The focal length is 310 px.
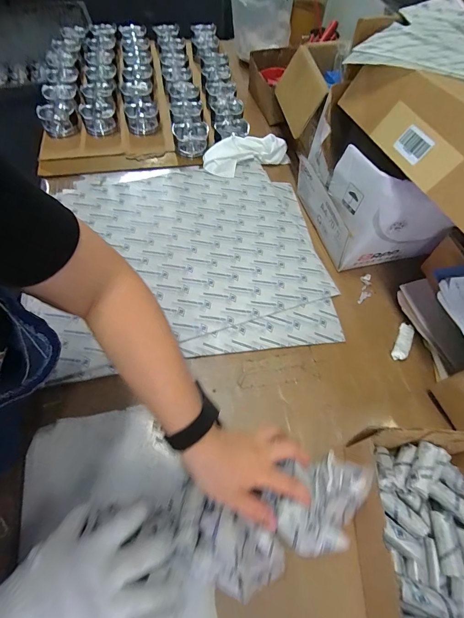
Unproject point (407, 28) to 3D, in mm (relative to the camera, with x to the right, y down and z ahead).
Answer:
(263, -422, 471)

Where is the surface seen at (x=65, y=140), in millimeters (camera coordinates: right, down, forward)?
(-404, -408, 761)

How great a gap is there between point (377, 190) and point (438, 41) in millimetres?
221

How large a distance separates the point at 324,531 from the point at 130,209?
62.7 centimetres

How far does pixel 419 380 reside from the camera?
0.499 metres

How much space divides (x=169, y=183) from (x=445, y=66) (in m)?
0.505

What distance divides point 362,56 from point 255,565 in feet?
2.197

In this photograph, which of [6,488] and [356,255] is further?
[356,255]

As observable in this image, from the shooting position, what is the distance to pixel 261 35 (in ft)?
3.356

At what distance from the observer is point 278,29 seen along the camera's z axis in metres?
1.011

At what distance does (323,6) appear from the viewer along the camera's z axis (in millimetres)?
979

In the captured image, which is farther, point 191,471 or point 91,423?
point 91,423

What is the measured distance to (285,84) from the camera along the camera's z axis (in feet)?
2.224

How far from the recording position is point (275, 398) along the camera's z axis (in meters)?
0.476

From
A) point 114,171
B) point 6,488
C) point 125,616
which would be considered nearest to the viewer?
point 125,616

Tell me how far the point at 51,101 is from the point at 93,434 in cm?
79.3

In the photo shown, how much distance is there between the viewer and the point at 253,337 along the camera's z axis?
517mm

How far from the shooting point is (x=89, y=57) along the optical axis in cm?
89.8

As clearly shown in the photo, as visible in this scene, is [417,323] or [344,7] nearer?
[417,323]

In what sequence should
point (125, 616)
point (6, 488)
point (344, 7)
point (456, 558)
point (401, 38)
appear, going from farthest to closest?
1. point (344, 7)
2. point (401, 38)
3. point (6, 488)
4. point (456, 558)
5. point (125, 616)

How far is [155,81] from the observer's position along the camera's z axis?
89.3 centimetres

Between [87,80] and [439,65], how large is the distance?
82.7 centimetres

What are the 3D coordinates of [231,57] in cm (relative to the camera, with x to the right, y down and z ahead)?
(-0.1, -81.7, 102.0)
